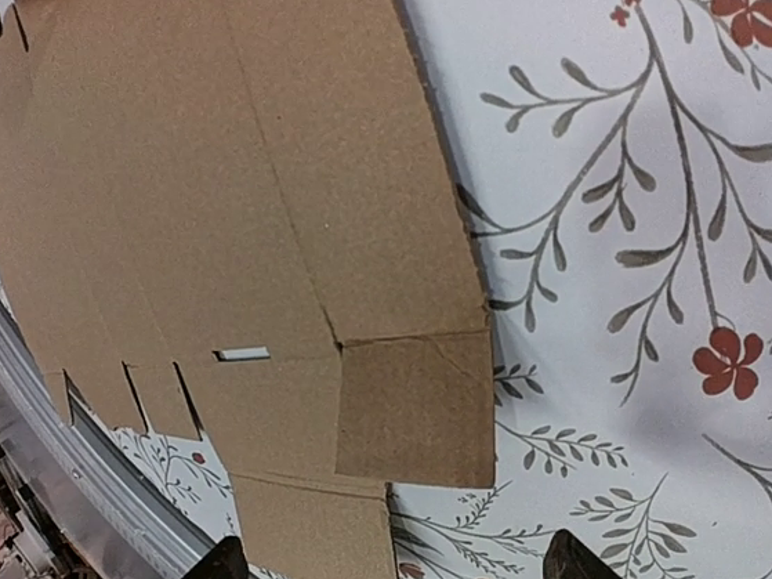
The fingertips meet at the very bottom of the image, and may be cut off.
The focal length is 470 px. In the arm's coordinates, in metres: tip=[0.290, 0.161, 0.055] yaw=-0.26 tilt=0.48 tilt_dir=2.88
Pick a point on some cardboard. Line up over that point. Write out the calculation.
Cardboard: at (211, 176)
Where the gripper would land: (443, 485)
Gap right in the picture ~ -0.085 m
Gap up in the picture ~ 0.071 m
Picture right, in the arm's axes = (cos(yaw), sin(yaw)) = (cos(-0.26), sin(-0.26)) = (0.966, -0.257)
Picture up, in the arm's axes = (-sin(yaw), cos(yaw)) = (0.257, 0.966)
Move = gap right * picture right + gap up * picture up = -0.085 * (0.966, -0.257) + 0.071 * (0.257, 0.966) = (-0.064, 0.090) m
Goal = tip + move = (0.290, 0.161) + (-0.064, 0.090) = (0.226, 0.251) m
Length of the move = sqrt((-0.064)**2 + 0.090**2) = 0.110 m
Already lined up (within 0.02 m)? 0.110 >= 0.02, so no
